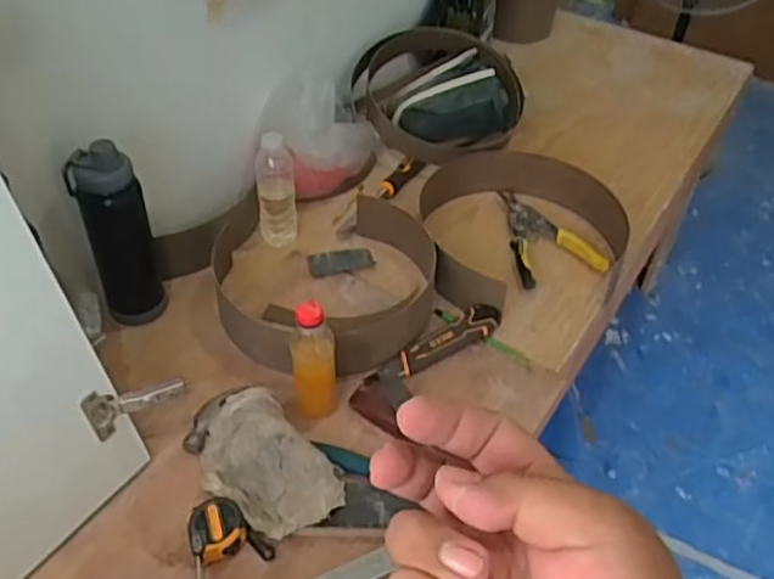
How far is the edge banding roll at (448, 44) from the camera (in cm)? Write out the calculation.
Edge pixels: (365, 94), (523, 94)
True size ≈ 29.8 cm
Apparent size = 523 - 365 = 158 px
Focal length ≈ 740 px
Distance = focal length * true size / apparent size = 740 * 29.8 / 158 = 139.6 cm
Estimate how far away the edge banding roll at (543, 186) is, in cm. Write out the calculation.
Edge pixels: (430, 176), (623, 261)
True size ≈ 33.1 cm
Apparent size = sqrt((623 - 430)^2 + (261 - 176)^2) = 211 px
Distance = focal length * true size / apparent size = 740 * 33.1 / 211 = 116.1 cm
